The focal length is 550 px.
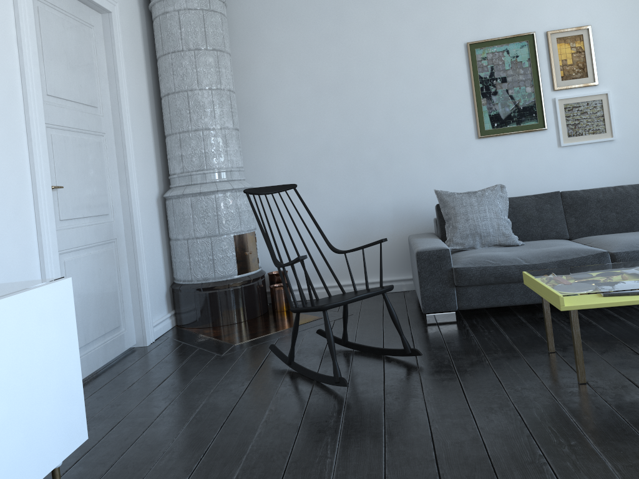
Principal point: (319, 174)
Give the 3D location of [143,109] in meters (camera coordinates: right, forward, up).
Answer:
(-1.37, 4.28, 0.50)

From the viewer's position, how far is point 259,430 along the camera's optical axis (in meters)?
2.25

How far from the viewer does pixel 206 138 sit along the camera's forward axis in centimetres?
426

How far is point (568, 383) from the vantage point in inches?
93.2

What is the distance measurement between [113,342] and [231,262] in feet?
3.38

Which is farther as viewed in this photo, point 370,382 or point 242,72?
point 242,72

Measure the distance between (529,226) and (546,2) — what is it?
1.90m

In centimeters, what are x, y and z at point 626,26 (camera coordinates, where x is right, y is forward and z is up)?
(252, 450, 121)

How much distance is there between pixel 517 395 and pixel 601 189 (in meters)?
2.42

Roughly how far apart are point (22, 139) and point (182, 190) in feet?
5.08

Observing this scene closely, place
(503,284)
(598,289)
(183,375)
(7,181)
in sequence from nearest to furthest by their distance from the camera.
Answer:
(7,181), (183,375), (503,284), (598,289)

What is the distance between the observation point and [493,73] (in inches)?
182

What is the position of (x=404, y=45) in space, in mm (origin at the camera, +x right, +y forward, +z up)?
(728, 4698, 1097)

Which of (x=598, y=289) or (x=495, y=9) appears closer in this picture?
(x=495, y=9)

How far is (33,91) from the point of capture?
286 centimetres

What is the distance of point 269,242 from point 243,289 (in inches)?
49.0

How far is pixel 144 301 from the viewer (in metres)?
3.84

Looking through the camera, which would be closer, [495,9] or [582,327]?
[582,327]

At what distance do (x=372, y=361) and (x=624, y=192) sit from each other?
248 cm

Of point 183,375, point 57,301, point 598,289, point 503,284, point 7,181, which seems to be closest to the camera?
point 57,301

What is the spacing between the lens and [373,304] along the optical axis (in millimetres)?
4317

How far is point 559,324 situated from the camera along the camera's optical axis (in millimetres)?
3215

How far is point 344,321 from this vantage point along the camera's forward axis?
3175mm
